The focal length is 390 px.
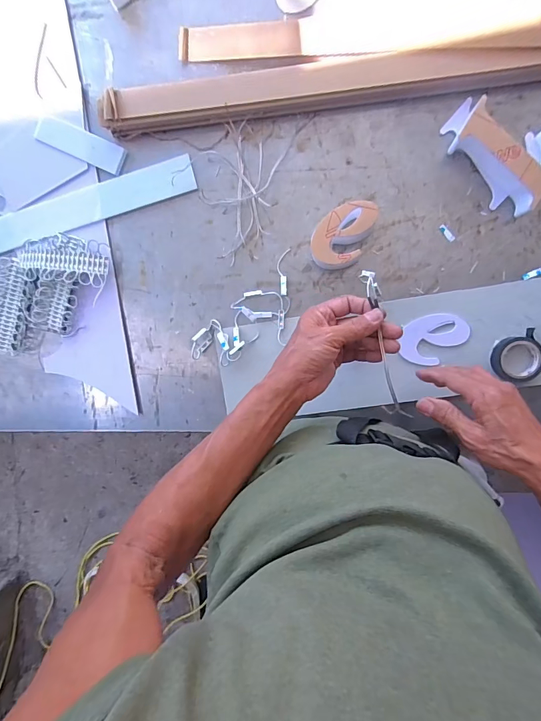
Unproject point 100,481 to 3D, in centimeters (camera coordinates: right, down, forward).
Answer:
(-62.5, 44.5, 143.2)

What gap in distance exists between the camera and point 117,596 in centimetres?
29.2

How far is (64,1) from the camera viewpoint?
1.800 feet

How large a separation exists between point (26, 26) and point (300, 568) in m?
0.774

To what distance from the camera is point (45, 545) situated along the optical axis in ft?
4.901

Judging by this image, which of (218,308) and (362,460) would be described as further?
(218,308)

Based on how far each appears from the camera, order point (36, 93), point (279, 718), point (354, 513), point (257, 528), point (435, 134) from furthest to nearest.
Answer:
1. point (36, 93)
2. point (435, 134)
3. point (257, 528)
4. point (354, 513)
5. point (279, 718)

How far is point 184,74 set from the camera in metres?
0.542

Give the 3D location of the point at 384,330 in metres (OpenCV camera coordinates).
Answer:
(0.122, -0.032, 0.414)

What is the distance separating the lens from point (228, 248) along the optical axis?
1.801 feet

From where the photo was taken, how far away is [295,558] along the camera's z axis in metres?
0.298

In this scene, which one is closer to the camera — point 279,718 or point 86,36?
point 279,718

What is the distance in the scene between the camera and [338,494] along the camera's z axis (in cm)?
32.4

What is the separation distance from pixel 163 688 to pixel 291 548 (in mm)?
131

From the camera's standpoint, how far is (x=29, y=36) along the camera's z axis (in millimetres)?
550

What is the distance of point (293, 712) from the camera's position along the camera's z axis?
18.5 cm

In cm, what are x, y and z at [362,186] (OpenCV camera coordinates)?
(12.4, -23.4, 52.3)

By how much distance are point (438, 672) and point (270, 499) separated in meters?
0.178

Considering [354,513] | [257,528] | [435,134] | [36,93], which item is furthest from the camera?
[36,93]

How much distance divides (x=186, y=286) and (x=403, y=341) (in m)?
0.314

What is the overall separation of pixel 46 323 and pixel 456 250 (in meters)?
0.591

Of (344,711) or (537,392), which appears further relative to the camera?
(537,392)

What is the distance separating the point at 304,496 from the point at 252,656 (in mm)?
135
